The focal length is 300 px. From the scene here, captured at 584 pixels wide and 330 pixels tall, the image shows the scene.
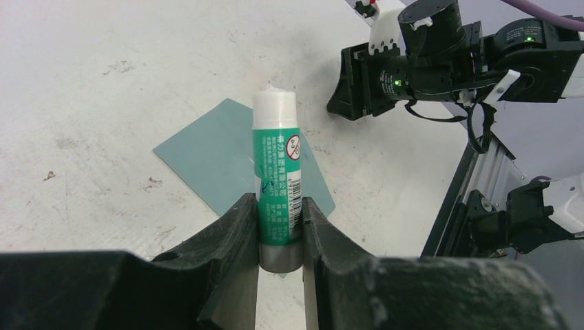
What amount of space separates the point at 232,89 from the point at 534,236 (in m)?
0.503

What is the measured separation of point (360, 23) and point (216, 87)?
0.407 m

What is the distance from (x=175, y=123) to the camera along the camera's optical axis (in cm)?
37.8

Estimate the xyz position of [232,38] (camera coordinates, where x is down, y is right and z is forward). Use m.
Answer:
(-0.208, -0.093, 0.476)

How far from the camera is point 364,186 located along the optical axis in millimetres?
481

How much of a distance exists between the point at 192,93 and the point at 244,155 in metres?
0.110

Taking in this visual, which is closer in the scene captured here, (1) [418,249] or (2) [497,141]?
(1) [418,249]

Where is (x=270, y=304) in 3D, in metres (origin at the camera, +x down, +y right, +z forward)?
(0.048, -0.007, 0.105)

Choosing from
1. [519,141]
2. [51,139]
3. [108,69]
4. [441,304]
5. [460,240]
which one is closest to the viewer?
[441,304]

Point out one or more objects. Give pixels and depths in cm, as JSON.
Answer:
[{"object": "envelope", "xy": [213, 155], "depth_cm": 38.4}, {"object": "green-and-white glue tube", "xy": [277, 185], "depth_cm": 11.6}]

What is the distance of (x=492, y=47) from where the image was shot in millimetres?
309

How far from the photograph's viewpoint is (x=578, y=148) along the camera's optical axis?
629mm

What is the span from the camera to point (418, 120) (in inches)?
24.32

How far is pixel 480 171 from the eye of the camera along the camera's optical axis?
2.128 ft

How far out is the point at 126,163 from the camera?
33.4 centimetres

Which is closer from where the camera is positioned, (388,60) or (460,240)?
(388,60)

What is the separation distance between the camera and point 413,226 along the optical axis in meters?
0.495

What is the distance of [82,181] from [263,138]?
285mm
